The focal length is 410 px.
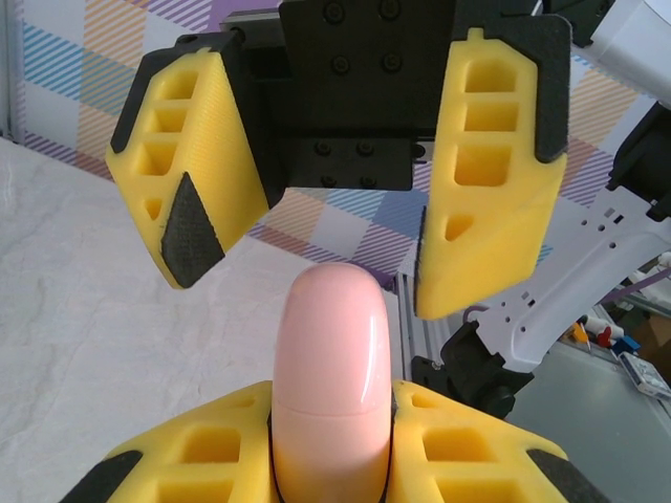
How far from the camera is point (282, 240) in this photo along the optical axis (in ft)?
2.53

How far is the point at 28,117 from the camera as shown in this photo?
69.5cm

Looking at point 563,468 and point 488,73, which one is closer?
point 563,468

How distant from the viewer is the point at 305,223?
29.53 inches

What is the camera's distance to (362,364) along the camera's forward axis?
2.48 inches

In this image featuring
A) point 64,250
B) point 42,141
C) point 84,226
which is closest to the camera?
point 64,250

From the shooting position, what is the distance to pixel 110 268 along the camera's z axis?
0.51m

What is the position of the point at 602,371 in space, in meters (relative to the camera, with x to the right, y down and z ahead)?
(0.523, 0.228, 0.781)

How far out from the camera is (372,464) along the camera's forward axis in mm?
62

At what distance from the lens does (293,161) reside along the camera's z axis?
0.525 feet

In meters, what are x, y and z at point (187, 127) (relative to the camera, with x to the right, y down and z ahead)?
(-0.036, -0.032, 0.105)

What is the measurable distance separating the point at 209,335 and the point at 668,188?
0.47m

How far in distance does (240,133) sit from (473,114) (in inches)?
2.74

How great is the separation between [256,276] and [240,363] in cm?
16.6

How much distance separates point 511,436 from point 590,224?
14.97 inches

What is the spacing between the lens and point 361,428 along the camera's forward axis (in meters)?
0.06

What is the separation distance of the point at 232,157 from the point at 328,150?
44 millimetres

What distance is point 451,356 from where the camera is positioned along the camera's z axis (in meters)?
0.46

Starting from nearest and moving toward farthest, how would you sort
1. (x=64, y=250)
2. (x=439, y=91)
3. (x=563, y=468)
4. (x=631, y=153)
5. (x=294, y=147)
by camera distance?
(x=563, y=468) < (x=439, y=91) < (x=294, y=147) < (x=631, y=153) < (x=64, y=250)

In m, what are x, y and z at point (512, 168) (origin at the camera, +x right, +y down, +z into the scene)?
(0.036, -0.017, 0.080)

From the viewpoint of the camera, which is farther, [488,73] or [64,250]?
[64,250]

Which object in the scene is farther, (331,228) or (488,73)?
(331,228)

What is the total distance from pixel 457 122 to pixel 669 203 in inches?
13.56
